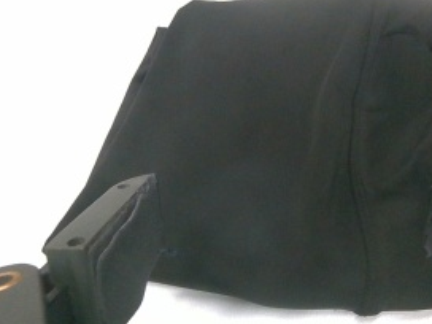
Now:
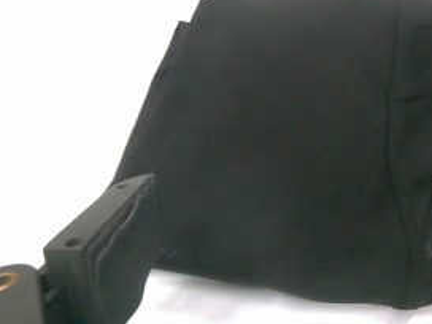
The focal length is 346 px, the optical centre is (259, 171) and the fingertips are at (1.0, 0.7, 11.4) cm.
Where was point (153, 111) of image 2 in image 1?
[131, 119]
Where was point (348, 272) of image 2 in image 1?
[321, 276]
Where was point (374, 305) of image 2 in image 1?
[339, 311]
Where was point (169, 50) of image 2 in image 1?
[146, 55]
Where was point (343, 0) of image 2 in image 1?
[321, 8]
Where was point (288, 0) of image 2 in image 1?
[267, 7]
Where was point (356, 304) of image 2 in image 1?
[323, 310]
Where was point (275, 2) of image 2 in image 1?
[254, 9]
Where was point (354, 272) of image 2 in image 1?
[327, 276]
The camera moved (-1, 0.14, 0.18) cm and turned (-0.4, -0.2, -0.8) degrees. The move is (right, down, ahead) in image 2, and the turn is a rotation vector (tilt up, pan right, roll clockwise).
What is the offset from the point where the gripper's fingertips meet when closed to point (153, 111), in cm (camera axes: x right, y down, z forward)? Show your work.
In image 1: (131, 119)
Lens distortion: small
Corrected for the turn = (131, 119) rotated by (0.4, 0.2, 0.8) degrees = (133, 115)
Disparity in x = 133 - 153 = -20 px
Pixels from centre = 133 - 259 = -126 px
Depth = (focal length * move right - pixels from centre * move ahead) / disparity = (346 * (-1) - (-126) * 0.18) / (-20) = (-346 - (-22.68)) / (-20) = -323.32 / (-20) = 16.2 cm
Right of the camera = (x - centre x) * depth / focal length = (153 - 259) * 16.2 / 346 = -5.0 cm
Down from the camera = (y - centre y) * depth / focal length = (111 - 171) * 16.2 / 346 = -2.8 cm
From the fingertips = (right, down, depth) - fingertips = (-5.0, -2.8, 16.2) - (1.0, 0.7, 11.4) = (-6.0, -3.5, 4.8) cm
Would the fingertips close on that exact spot? no
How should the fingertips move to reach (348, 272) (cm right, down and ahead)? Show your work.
In image 1: (321, 276)
Lens distortion: small
Corrected for the turn = (321, 276) rotated by (0.4, 0.2, 0.8) degrees = (321, 274)
Disparity in x = 321 - 348 = -27 px
Pixels from centre = 321 - 259 = 62 px
Depth = (focal length * move right - pixels from centre * move ahead) / disparity = (346 * (-1) - 62 * 0.18) / (-27) = (-346 - 11.16) / (-27) = -357.16 / (-27) = 13.2 cm
Right of the camera = (x - centre x) * depth / focal length = (348 - 259) * 13.2 / 346 = 3.4 cm
Down from the camera = (y - centre y) * depth / focal length = (272 - 171) * 13.2 / 346 = 3.9 cm
From the fingertips = (right, down, depth) - fingertips = (3.4, 3.9, 13.2) - (1.0, 0.7, 11.4) = (2.4, 3.2, 1.8) cm
Would the fingertips close on that exact spot? no
